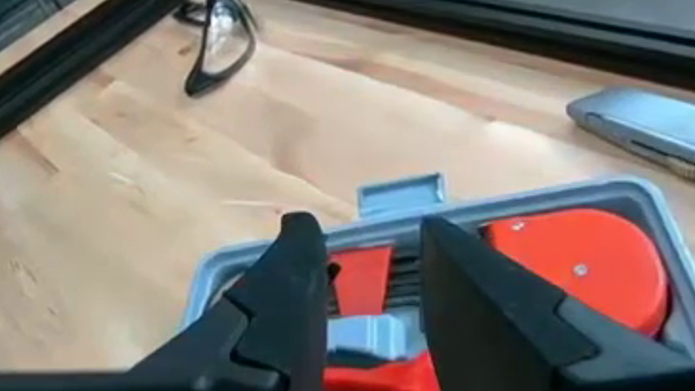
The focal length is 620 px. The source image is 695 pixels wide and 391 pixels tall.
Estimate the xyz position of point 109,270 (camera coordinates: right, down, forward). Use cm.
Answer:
(-13.8, 4.3, 35.4)

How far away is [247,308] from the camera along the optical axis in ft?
0.23

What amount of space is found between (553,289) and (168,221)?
0.32 metres

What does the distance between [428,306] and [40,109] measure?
1.688 ft

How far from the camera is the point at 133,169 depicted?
413 millimetres

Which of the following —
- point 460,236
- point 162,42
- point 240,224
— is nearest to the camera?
point 460,236

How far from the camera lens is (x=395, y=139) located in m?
0.35

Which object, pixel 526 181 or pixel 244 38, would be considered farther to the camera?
pixel 244 38

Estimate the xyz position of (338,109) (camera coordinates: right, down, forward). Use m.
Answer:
(-0.006, -0.055, 0.387)

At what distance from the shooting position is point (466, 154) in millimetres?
326

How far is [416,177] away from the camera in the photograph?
1.067 feet

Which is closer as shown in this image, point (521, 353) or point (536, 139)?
point (521, 353)

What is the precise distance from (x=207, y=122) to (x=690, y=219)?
11.66 inches

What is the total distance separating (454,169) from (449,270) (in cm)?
23.6

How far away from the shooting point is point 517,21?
1.175 feet

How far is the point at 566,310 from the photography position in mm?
74

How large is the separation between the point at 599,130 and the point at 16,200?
387mm

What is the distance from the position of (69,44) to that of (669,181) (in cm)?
50.8

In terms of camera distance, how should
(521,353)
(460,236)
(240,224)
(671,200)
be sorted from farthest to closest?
(240,224)
(671,200)
(460,236)
(521,353)

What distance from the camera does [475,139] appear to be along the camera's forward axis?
1.089ft

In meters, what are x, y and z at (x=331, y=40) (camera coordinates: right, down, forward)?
(-0.012, -0.114, 0.444)

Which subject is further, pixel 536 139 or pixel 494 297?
pixel 536 139

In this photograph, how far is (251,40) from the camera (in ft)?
1.57
